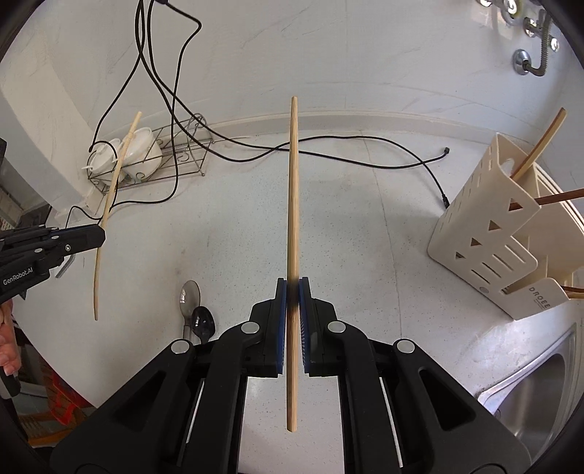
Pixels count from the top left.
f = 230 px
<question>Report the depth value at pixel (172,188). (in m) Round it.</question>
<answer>Around 0.38 metres</answer>
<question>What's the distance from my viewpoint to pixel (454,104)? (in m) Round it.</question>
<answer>Around 0.31 metres</answer>
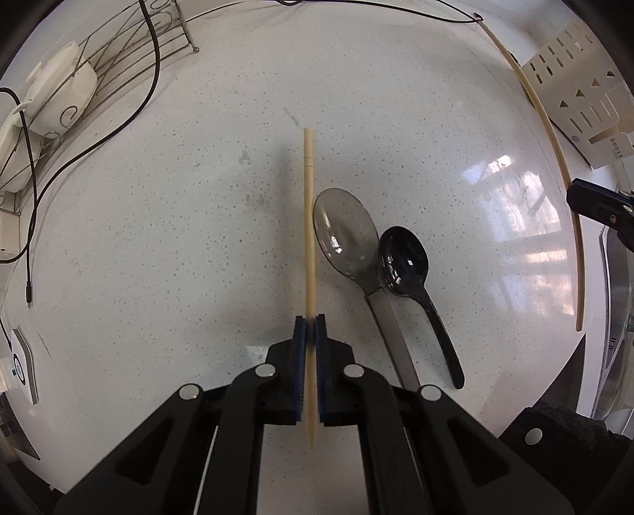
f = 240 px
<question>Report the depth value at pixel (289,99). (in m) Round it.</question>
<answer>Around 0.14 metres</answer>
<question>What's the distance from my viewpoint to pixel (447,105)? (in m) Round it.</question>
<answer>Around 0.15 metres</answer>
